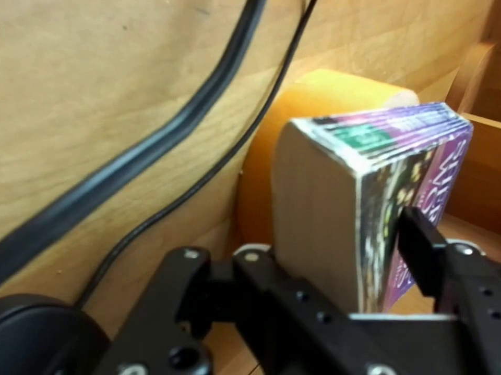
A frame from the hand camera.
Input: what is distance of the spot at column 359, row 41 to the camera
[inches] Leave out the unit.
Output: 9.0
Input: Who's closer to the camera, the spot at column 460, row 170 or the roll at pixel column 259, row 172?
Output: roll at pixel column 259, row 172
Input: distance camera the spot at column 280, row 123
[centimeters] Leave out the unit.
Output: 17.6
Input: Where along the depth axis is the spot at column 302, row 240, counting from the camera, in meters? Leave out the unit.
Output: 0.123
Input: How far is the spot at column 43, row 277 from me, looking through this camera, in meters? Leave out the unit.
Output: 0.128
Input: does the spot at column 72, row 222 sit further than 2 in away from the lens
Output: yes
